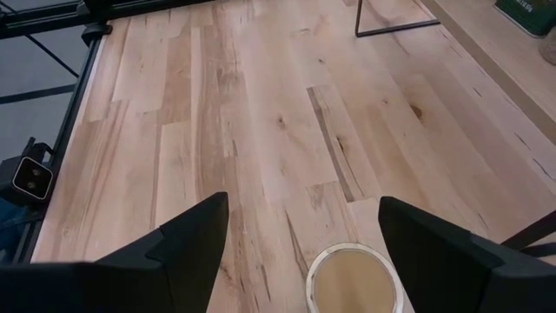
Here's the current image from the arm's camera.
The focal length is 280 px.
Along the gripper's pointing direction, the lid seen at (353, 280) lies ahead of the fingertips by 40 mm.
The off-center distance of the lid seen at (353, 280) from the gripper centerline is 35 mm right.
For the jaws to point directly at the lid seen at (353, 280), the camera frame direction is down.
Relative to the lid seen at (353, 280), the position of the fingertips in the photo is higher.
